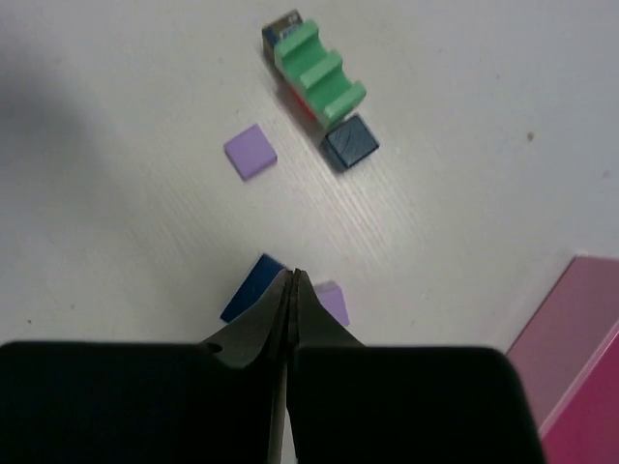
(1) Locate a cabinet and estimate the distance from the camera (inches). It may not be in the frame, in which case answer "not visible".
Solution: not visible
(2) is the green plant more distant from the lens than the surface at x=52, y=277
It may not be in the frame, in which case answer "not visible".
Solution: not visible
